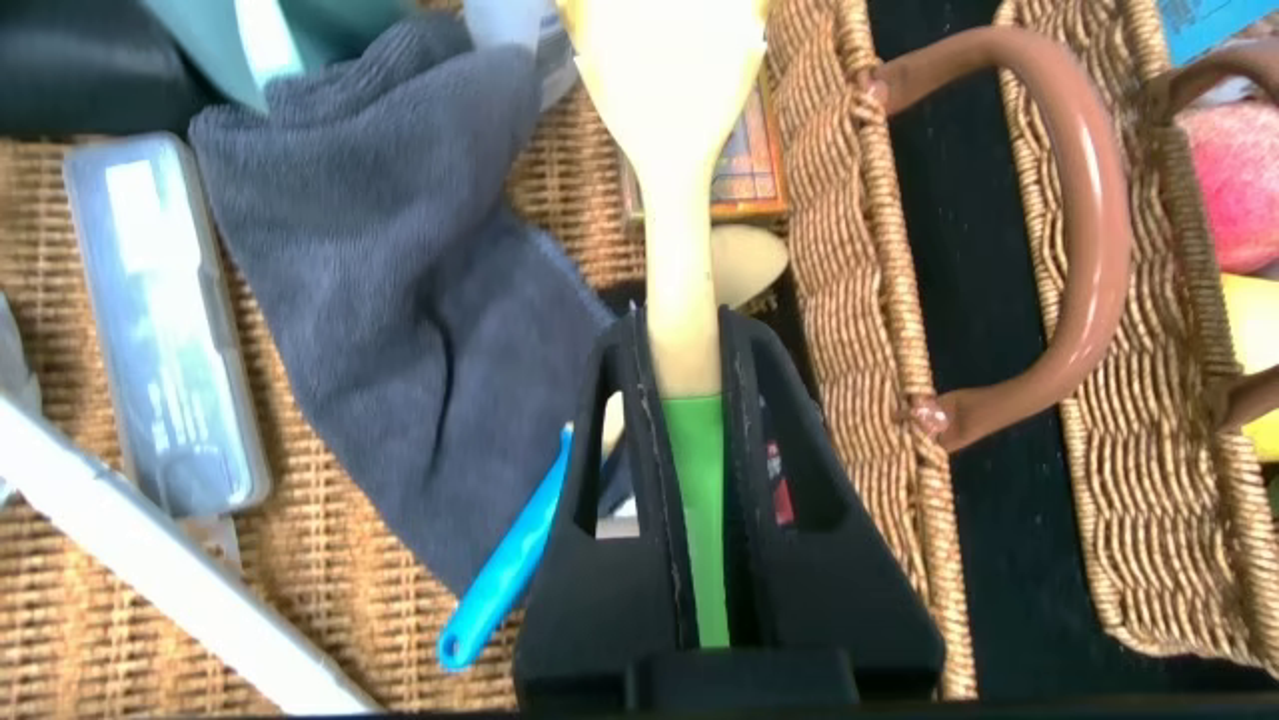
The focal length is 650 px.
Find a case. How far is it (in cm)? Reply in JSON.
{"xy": [172, 319], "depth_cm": 20.3}
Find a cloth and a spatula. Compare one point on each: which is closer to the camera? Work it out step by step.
Cloth: at (380, 301), depth ~ 17.0 cm
Spatula: at (670, 121), depth ~ 10.3 cm
Comparison: 10.3 < 17.0
Answer: spatula
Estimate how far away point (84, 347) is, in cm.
21.2
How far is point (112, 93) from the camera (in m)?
0.200
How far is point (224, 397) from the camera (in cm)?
20.2
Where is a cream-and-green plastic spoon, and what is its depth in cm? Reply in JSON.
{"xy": [682, 239], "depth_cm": 10.9}
